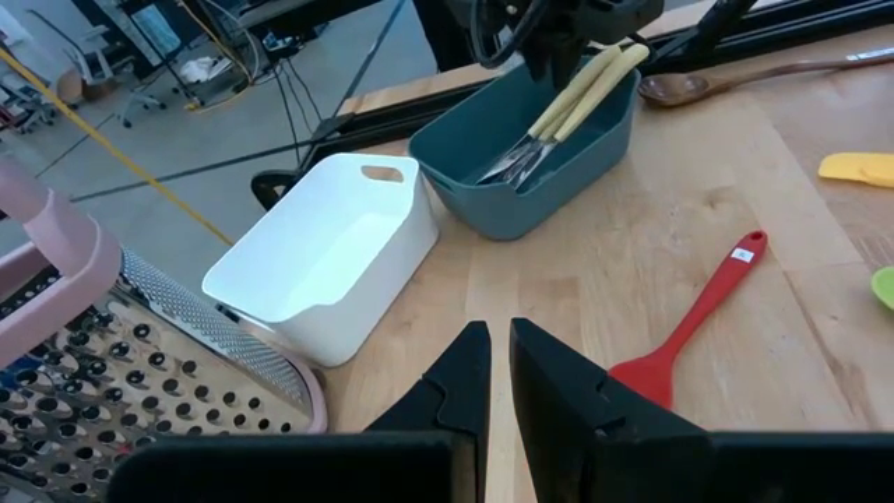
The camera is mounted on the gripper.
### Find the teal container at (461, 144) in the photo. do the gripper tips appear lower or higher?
Lower

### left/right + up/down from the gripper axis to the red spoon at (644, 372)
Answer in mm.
Right 111 mm and down 111 mm

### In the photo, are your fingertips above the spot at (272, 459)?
Yes

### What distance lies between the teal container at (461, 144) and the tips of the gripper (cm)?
40.5 cm

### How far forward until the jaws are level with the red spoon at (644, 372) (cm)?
14.6 cm

